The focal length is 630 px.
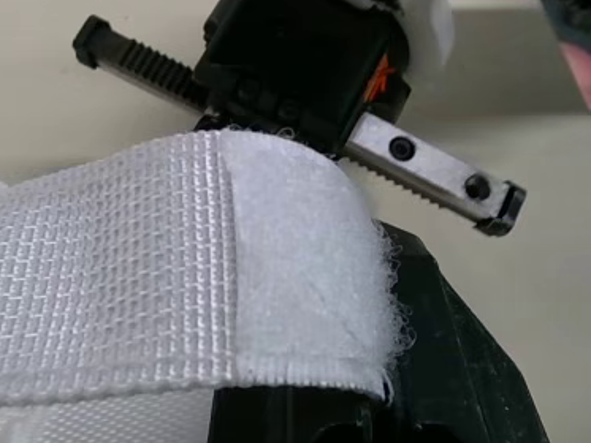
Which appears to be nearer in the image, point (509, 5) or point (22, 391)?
point (22, 391)

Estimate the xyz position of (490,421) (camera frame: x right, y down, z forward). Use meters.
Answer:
(0.018, 0.019, 0.060)

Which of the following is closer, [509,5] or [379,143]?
[379,143]

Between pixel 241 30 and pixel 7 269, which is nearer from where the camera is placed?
pixel 7 269

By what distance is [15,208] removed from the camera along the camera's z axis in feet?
0.219

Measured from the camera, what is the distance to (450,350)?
6.5cm

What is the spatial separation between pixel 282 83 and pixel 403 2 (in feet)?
0.097

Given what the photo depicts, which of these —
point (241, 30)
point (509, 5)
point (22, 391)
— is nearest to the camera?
point (22, 391)

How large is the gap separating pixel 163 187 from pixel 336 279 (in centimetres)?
2.0

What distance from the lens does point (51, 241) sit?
6.3 cm

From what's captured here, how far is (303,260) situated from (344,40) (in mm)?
80

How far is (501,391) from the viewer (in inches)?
2.49

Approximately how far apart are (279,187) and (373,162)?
0.075 m

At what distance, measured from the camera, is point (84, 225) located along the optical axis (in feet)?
0.207

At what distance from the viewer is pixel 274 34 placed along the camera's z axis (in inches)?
5.17

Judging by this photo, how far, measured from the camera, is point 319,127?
12.8cm

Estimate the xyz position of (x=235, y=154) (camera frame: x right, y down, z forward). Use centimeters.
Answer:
(-0.6, -0.7, 6.6)

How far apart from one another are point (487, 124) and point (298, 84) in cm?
11.2

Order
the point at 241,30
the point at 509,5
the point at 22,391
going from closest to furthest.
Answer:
1. the point at 22,391
2. the point at 241,30
3. the point at 509,5

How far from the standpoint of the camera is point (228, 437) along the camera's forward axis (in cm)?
5.7

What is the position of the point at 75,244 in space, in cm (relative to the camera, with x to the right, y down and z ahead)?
(-2.2, 0.2, 6.2)

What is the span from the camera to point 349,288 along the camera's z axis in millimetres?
64
